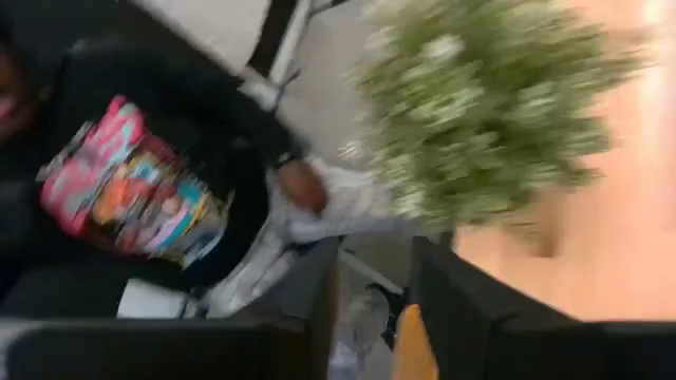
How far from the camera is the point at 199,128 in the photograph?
0.58m

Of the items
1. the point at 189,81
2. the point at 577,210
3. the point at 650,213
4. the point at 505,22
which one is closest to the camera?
the point at 505,22

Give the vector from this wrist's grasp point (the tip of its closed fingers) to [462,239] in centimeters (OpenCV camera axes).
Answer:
(11.9, 3.1, 25.0)

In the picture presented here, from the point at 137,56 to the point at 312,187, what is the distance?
0.35m

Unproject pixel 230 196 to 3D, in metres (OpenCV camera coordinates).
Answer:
(-0.198, 0.008, 0.622)

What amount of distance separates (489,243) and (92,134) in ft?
1.76

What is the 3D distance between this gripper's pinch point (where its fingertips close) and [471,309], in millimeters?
47

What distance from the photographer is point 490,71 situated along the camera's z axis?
196 mm

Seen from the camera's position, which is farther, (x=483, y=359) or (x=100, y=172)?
(x=100, y=172)

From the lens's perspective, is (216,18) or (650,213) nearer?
(650,213)

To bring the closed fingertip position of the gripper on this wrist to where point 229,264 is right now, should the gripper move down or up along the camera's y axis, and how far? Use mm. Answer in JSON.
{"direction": "down", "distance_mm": 121}

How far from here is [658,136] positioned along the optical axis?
28.0 cm

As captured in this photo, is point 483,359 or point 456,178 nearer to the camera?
point 483,359

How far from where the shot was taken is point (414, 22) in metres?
0.21

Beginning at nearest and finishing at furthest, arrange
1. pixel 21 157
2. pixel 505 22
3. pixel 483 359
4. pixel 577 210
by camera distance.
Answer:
pixel 483 359 < pixel 505 22 < pixel 577 210 < pixel 21 157

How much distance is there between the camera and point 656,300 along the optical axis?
0.25 m

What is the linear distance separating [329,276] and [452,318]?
0.03 metres

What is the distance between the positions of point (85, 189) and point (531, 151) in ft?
1.79

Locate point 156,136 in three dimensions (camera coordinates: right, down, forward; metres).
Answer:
(-0.283, -0.086, 0.524)

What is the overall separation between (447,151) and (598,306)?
0.19 metres

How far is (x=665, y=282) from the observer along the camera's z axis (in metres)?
0.25

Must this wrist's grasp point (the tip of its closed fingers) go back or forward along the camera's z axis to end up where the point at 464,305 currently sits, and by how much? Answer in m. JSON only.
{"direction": "back", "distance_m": 0.041}

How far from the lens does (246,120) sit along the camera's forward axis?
0.61 m

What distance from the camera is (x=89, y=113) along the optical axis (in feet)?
1.58

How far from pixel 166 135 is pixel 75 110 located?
0.12 m

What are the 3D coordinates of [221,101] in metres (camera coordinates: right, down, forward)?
(-0.206, -0.157, 0.591)

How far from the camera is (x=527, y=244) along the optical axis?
0.32m
